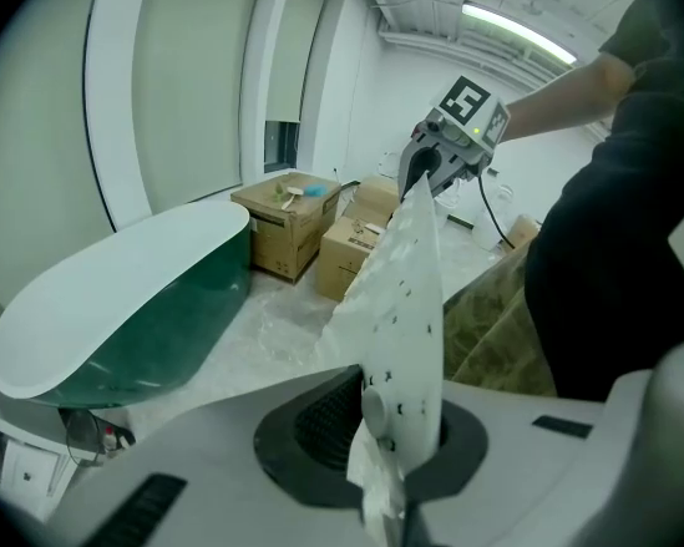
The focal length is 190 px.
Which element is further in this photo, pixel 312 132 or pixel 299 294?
pixel 312 132

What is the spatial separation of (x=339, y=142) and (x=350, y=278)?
8.261ft

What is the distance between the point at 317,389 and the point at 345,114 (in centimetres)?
331.6

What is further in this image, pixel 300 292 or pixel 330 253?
pixel 300 292

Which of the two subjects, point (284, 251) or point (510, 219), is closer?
point (284, 251)

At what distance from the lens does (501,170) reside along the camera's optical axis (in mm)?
2566

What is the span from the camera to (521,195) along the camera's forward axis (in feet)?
8.547

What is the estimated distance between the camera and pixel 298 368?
3.209 ft

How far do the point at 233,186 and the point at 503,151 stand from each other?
427.7 cm

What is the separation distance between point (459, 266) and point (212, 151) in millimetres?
2852

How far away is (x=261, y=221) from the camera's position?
44.19 inches

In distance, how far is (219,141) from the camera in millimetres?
1195

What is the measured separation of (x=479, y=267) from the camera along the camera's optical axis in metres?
2.265

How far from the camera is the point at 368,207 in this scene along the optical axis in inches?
53.06

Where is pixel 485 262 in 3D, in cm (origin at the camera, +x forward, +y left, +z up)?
(242.9, -219.4, 16.9)

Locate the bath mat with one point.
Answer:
[409,278]

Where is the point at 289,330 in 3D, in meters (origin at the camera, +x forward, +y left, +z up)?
(1.143, 0.327, -0.355)

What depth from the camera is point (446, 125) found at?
0.201 meters
